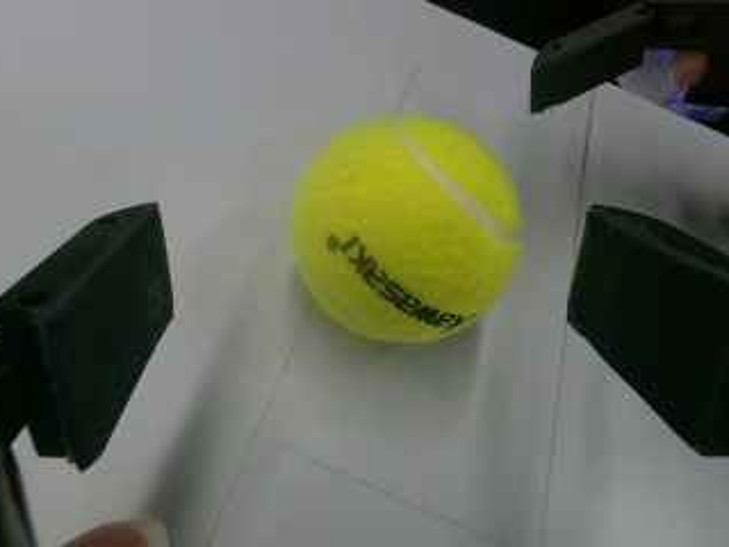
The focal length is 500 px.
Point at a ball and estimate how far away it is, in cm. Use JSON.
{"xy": [408, 229], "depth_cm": 11.8}
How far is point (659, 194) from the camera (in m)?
0.25
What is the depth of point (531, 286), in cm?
19.7
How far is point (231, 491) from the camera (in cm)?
13.3
